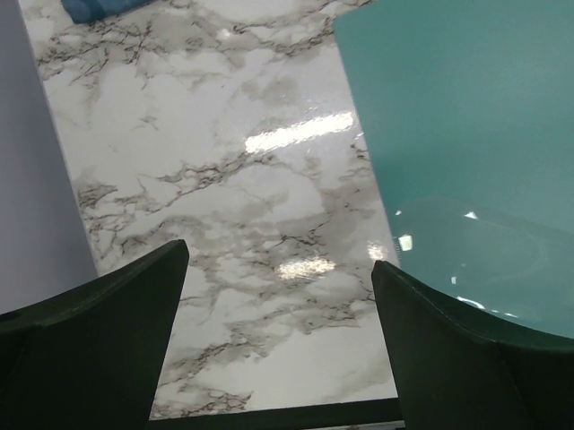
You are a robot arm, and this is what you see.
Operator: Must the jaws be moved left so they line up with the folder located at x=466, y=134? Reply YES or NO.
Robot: NO
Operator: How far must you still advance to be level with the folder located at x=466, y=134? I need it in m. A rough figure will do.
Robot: approx. 0.13 m
